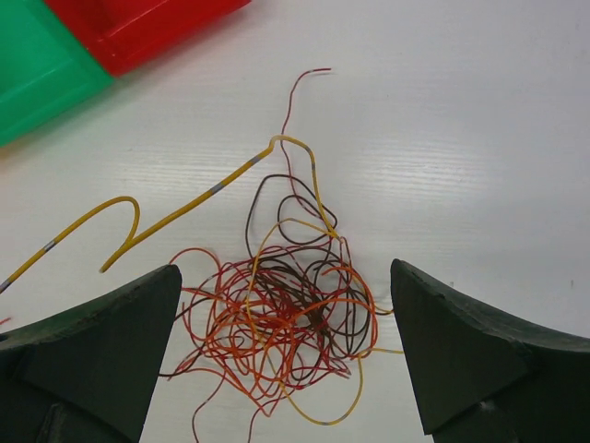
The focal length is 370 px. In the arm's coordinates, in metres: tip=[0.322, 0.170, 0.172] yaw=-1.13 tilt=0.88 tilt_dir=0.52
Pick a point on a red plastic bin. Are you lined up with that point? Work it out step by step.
Red plastic bin: at (125, 32)
Spot straight below the gripper: (308, 248)
Error right in the image ≈ -0.124 m
Error up in the image ≈ 0.156 m
Image right, in the arm's axes = (cos(yaw), sin(yaw)) = (cos(-1.13), sin(-1.13)) = (0.427, -0.904)
Image up, in the arm's axes = (-sin(yaw), cos(yaw)) = (0.904, 0.427)
Move = error right × image right + error up × image up = -0.124 × (0.427, -0.904) + 0.156 × (0.904, 0.427) = (0.088, 0.179) m
New position = tip + move = (0.322, 0.170) + (0.088, 0.179) = (0.410, 0.349) m
Length of the move = √(0.088² + 0.179²) = 0.199 m
Lined up (within 0.02 m)? 0.199 ≥ 0.02, so no
